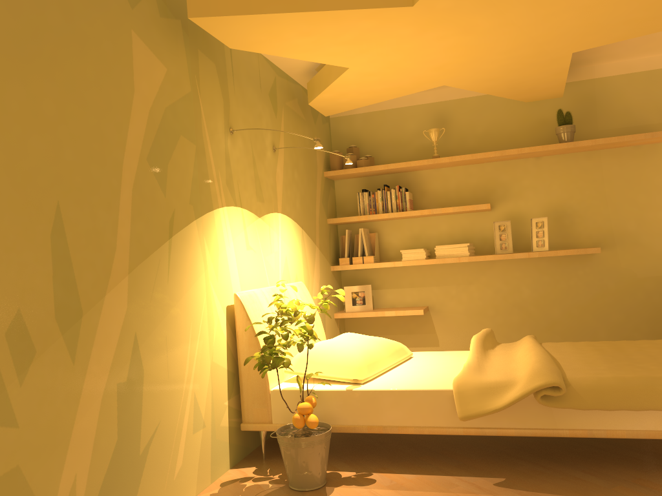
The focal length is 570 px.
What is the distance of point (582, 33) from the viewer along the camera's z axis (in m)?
3.11

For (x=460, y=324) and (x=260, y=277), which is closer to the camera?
(x=260, y=277)

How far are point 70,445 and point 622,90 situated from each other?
175 inches

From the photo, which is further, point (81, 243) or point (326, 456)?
point (326, 456)

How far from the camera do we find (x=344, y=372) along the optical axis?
2959mm

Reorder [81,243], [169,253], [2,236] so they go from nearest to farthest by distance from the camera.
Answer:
[2,236], [81,243], [169,253]

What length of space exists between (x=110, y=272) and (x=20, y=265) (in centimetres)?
42

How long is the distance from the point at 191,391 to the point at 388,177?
2913 mm

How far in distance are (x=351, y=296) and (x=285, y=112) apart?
164 centimetres

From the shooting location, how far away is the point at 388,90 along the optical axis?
3918 millimetres

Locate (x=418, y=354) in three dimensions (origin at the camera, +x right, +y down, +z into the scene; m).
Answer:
(0.56, 0.68, 3.67)

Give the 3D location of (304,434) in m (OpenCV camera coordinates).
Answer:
(-0.12, 0.85, 2.60)

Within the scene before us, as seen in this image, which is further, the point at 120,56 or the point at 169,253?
the point at 169,253

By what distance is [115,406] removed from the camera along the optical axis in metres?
2.13

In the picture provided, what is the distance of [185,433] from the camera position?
256cm

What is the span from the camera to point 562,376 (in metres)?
2.53

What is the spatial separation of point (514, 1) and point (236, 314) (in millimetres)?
2032

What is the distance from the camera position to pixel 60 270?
6.31 feet

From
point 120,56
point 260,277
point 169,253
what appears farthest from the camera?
point 260,277

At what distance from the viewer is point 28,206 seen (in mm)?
1814

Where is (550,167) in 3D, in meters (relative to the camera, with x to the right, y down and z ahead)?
(1.76, -0.65, 4.60)

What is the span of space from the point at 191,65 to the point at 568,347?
101 inches

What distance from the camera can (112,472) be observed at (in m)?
2.09
